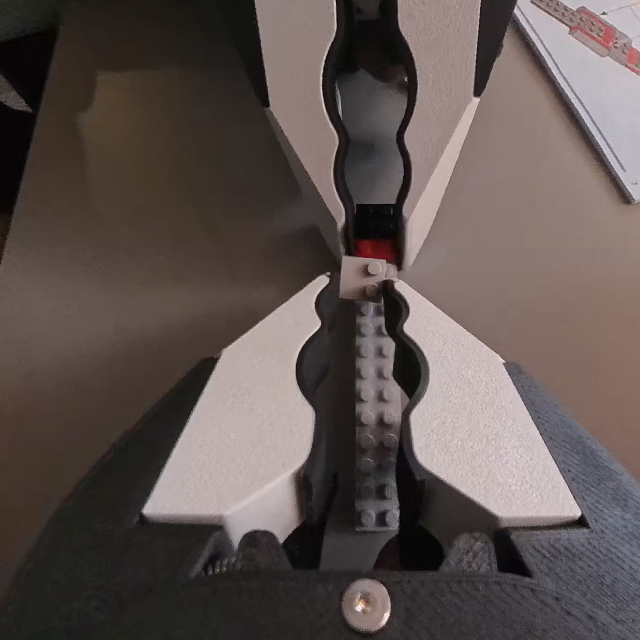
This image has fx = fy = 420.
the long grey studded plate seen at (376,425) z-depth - 14.9 centimeters
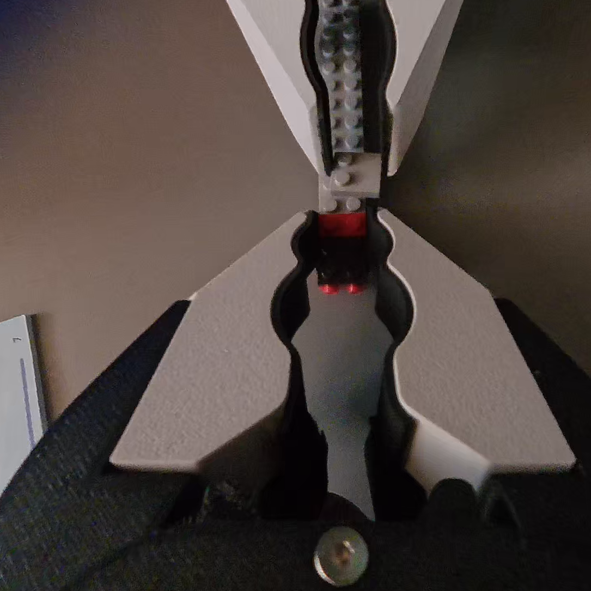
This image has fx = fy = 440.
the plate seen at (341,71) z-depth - 15.5 centimeters
